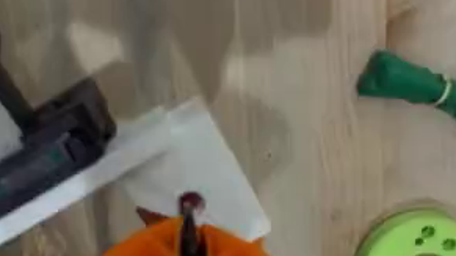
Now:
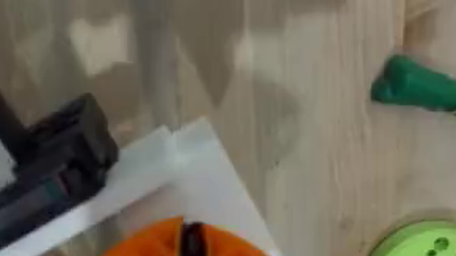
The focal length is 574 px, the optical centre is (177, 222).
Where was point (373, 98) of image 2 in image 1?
[359, 91]
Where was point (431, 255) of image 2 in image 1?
[419, 243]
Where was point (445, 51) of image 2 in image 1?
[426, 47]
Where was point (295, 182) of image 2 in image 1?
[286, 175]
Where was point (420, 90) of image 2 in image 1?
[403, 82]
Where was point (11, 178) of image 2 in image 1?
[18, 145]
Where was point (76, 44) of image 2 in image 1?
[74, 44]
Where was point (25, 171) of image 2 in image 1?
[31, 140]
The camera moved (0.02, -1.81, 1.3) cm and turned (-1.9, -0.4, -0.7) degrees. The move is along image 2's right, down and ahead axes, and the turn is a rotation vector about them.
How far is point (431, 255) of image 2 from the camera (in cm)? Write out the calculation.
Match in image 1: (419, 243)
Lens distortion: small
Corrected for the turn = (419, 243) rotated by (1.9, 0.4, 0.7) degrees = (423, 227)
Disparity in y = 227 - 255 = -28 px
Pixels from centre = 227 - 222 = 5 px
Depth = (focal length · move down - pixels from centre · move ahead) / disparity = (574 · (-1.81) - 5 · 1.3) / (-28) = (-1038.94 - 6.5) / (-28) = -1045.44 / (-28) = 37.3 cm
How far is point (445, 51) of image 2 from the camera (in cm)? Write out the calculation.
Match in image 1: (426, 47)
Lens distortion: small
Corrected for the turn = (426, 47) rotated by (1.9, 0.4, 0.7) degrees = (436, 29)
Disparity in y = 29 - 51 = -22 px
Pixels from centre = 29 - 222 = -193 px
Depth = (focal length · move down - pixels from centre · move ahead) / disparity = (574 · (-1.81) - (-193) · 1.3) / (-22) = (-1038.94 - (-250.9)) / (-22) = -788.04 / (-22) = 35.8 cm
